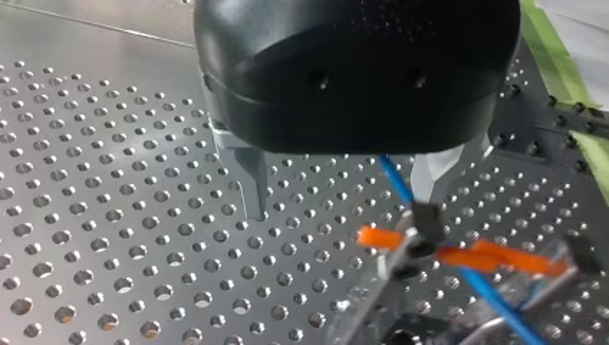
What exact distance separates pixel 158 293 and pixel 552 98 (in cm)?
39.9

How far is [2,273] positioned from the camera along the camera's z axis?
21.3 cm

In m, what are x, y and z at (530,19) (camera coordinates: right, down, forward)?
(0.275, -0.207, 0.545)

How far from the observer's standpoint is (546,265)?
0.074 m

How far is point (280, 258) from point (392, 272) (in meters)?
0.182

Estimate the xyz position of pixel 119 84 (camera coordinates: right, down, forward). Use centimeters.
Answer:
(-13.8, -7.4, 31.9)

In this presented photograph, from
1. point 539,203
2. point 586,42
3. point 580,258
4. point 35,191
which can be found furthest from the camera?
point 586,42

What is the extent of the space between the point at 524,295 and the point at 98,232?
22.2 cm

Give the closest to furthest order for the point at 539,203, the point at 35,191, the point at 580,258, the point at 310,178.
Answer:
1. the point at 580,258
2. the point at 35,191
3. the point at 310,178
4. the point at 539,203

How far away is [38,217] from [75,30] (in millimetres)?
185

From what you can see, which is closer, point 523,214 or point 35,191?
point 35,191

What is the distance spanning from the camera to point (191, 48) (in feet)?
1.199

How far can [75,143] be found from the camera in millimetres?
275

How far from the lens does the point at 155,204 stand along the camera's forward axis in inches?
10.14

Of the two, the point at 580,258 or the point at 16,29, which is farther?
the point at 16,29

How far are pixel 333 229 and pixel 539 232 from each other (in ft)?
0.490

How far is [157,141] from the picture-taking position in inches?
11.43

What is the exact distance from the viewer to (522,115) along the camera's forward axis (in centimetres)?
39.4

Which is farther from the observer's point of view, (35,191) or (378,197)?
(378,197)

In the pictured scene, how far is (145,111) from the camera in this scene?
306mm

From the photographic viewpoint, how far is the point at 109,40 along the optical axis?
35.0cm

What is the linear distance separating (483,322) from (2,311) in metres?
0.214

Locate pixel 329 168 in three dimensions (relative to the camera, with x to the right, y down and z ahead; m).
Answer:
(0.014, -0.012, 0.305)
